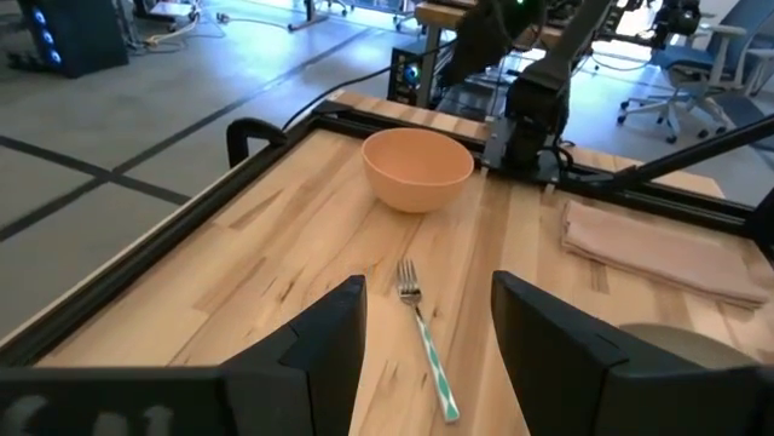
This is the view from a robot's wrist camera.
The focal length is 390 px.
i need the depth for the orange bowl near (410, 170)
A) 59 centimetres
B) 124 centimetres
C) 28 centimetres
A
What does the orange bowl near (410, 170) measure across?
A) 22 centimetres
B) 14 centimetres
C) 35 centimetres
B
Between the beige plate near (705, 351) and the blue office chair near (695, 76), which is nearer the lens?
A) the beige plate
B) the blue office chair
A
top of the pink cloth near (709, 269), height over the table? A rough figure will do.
2 centimetres
